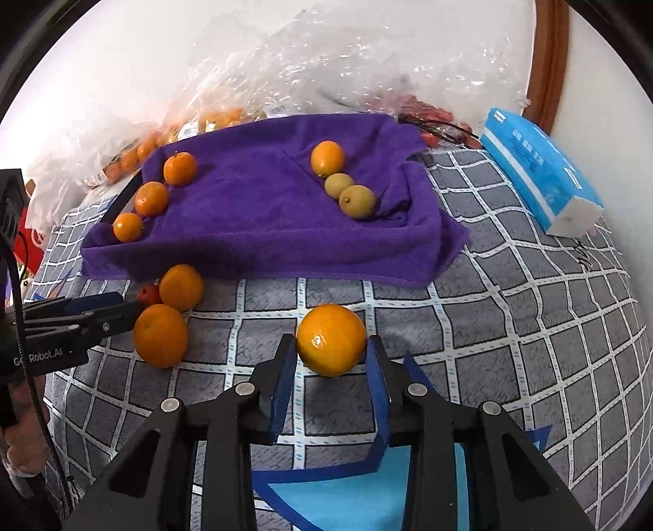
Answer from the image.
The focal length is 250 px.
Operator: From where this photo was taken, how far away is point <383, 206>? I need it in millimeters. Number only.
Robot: 172
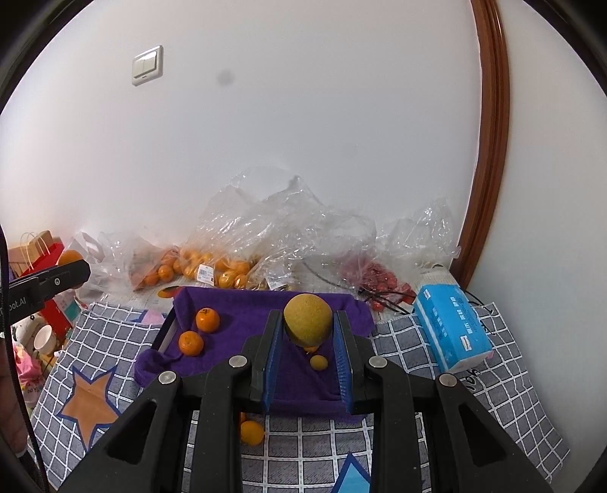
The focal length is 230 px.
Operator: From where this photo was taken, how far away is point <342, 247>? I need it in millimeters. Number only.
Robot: 372
